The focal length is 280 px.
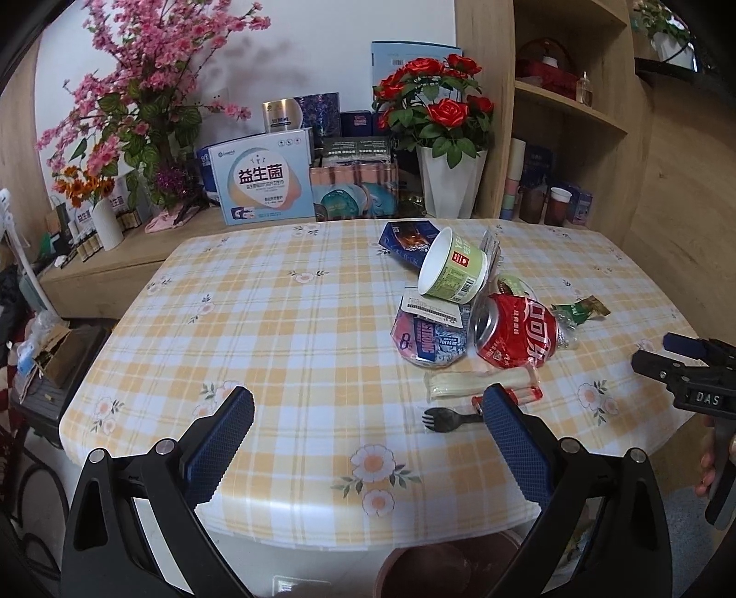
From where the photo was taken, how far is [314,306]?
1.290 ft

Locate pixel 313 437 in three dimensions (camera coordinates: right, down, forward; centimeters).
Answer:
(-5.1, 12.6, 24.7)

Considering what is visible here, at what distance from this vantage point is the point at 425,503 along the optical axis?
195 millimetres

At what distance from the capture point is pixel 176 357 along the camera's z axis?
1.047 ft

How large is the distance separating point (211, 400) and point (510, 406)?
301mm

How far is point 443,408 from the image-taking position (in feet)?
0.866

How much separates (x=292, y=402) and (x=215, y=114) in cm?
100.4

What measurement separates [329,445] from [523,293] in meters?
0.314

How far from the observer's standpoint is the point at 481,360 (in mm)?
310

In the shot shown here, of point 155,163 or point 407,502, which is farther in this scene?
point 155,163

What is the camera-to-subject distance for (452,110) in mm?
428

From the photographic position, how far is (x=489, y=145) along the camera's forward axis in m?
0.561

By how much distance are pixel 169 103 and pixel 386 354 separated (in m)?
0.972

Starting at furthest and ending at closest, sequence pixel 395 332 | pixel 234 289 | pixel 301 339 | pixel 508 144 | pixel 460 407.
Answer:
pixel 508 144, pixel 234 289, pixel 301 339, pixel 395 332, pixel 460 407

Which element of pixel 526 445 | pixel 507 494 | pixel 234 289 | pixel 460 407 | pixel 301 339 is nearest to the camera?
pixel 526 445

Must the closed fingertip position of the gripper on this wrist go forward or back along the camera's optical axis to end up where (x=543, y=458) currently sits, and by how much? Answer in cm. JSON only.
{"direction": "back", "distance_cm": 7.0}

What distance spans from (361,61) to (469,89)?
0.373m

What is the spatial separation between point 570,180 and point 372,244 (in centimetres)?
81.0

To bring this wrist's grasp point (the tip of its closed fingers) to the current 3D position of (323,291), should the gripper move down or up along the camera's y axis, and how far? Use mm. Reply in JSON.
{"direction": "up", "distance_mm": 56}

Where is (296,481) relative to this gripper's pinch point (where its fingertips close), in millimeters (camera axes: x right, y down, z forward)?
(-61, 122, 81)

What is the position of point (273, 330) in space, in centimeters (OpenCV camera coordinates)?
(-12.2, 3.3, 35.8)

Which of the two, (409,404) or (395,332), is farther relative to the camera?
(395,332)

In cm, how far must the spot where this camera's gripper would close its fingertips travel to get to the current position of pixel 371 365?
18.5

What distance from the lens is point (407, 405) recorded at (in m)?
0.273

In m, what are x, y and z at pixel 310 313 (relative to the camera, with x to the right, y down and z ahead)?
(-0.076, 0.010, 0.384)

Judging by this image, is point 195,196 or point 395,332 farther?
point 195,196

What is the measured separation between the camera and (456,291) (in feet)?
0.997
